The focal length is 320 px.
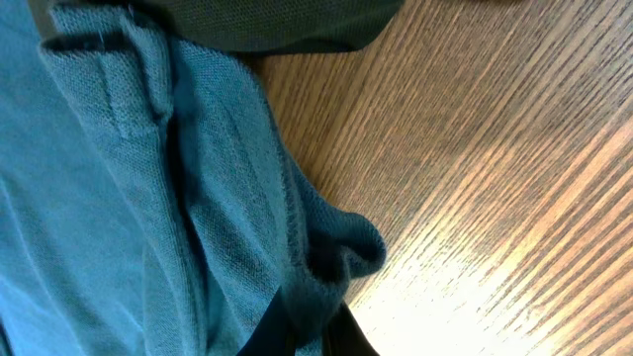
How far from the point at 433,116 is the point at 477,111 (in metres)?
0.014

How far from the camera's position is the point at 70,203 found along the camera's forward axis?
0.192m

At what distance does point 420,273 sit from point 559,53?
0.302 feet

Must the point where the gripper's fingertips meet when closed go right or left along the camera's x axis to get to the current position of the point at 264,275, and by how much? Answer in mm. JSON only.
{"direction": "left", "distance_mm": 20}

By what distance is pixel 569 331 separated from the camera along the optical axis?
12.5cm

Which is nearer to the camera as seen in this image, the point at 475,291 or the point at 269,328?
the point at 269,328

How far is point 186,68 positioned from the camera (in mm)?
116

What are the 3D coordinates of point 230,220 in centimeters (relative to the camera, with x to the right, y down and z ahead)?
(-3.4, 1.8, 13.2)

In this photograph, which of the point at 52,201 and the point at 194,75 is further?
the point at 52,201

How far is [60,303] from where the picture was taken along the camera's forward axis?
0.756ft

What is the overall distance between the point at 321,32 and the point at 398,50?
28 millimetres

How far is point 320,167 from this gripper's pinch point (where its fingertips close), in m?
0.054

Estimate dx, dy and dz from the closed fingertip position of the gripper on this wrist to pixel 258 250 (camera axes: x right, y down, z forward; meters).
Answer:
(-0.022, -0.004, 0.038)

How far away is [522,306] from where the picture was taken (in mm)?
127

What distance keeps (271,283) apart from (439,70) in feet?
0.336

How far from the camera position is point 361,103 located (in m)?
0.117

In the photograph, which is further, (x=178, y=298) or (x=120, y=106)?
(x=178, y=298)

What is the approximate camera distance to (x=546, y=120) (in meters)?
0.100

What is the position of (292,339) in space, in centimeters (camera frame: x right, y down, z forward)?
(-0.4, 3.2, 6.2)

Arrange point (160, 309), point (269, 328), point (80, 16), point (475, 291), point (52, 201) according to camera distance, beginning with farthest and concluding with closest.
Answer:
point (52, 201) → point (160, 309) → point (475, 291) → point (80, 16) → point (269, 328)

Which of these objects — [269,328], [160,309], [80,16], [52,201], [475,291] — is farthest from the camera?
[52,201]

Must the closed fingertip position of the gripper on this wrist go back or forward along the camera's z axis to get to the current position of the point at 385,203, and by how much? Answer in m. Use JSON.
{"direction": "forward", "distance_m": 0.034}

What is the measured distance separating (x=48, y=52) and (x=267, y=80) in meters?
0.072

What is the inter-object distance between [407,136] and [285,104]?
48mm

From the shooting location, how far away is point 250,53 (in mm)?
121

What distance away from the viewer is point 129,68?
0.347ft

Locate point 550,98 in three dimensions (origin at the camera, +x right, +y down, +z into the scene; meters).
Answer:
(0.073, -0.024, 0.098)
